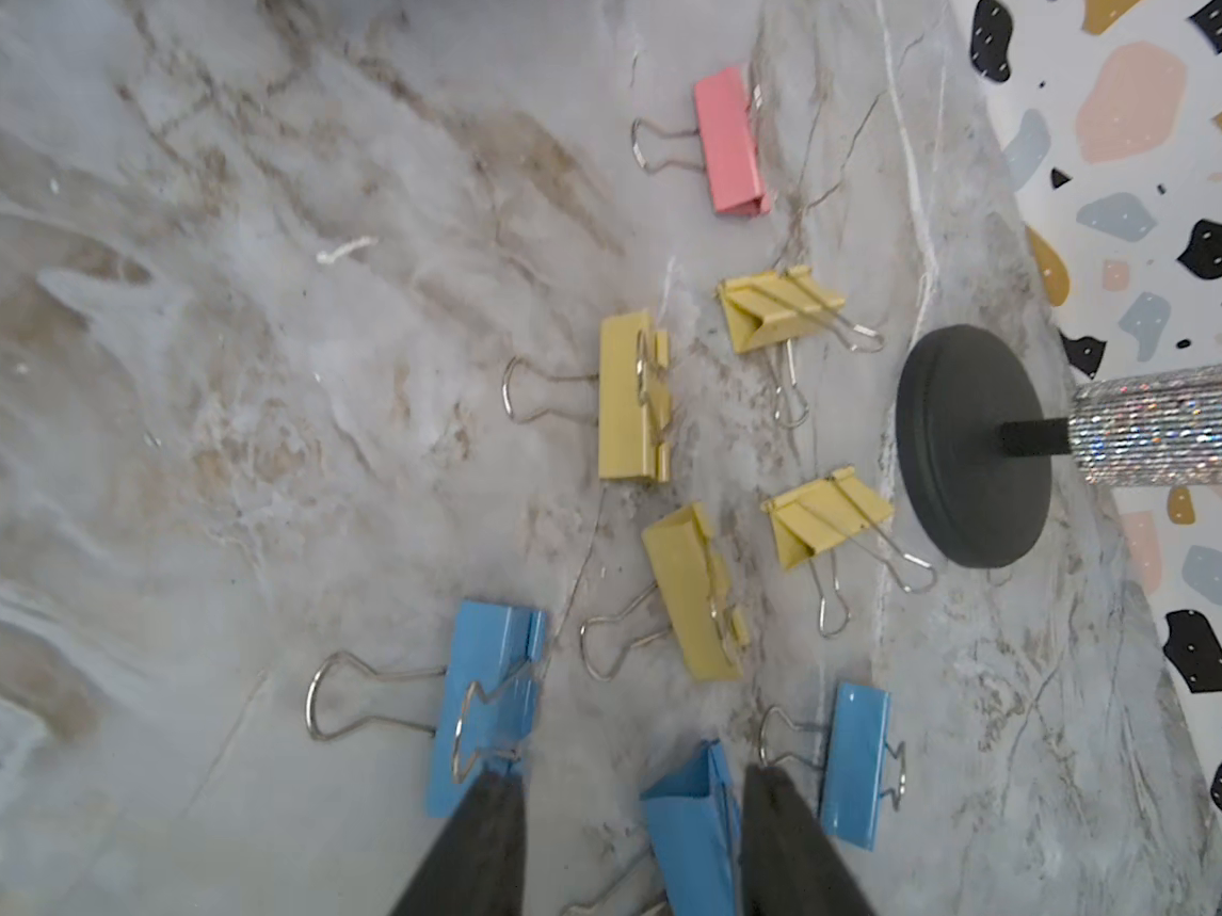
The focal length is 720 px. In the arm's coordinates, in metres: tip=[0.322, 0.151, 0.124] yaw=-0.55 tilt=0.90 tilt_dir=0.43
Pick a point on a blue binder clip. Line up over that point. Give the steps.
Blue binder clip: at (482, 726)
Spot straight below the gripper: (381, 695)
Gap right in the picture ≈ 0.025 m
Gap up in the picture ≈ -0.008 m
Picture right, in the arm's axes = (cos(yaw), sin(yaw)) = (cos(-0.55), sin(-0.55)) = (0.853, -0.523)
Picture up, in the arm's axes = (-sin(yaw), cos(yaw)) = (0.523, 0.853)
Move = gap right × picture right + gap up × picture up = 0.025 × (0.853, -0.523) + (-0.008) × (0.523, 0.853) = (0.017, -0.020) m
Target = tip + move = (0.322, 0.151) + (0.017, -0.020) = (0.339, 0.131) m
Length of the move = √(0.017² + (-0.020)²) = 0.026 m
Lined up already (within 0.02 m)? 0.026 ≥ 0.02, so no
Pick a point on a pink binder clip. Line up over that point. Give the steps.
Pink binder clip: at (724, 99)
Spot straight below the gripper: (381, 695)
Gap right in the picture ≈ 0.108 m
Gap up in the picture ≈ 0.200 m
Picture right, in the arm's axes = (cos(yaw), sin(yaw)) = (cos(-0.55), sin(-0.55)) = (0.853, -0.523)
Picture up, in the arm's axes = (-sin(yaw), cos(yaw)) = (0.523, 0.853)
Move = gap right × picture right + gap up × picture up = 0.108 × (0.853, -0.523) + 0.200 × (0.523, 0.853) = (0.197, 0.114) m
Target = tip + move = (0.322, 0.151) + (0.197, 0.114) = (0.519, 0.265) m
Length of the move = √(0.197² + 0.114²) = 0.228 m
Lined up already (within 0.02 m)? 0.228 ≥ 0.02, so no
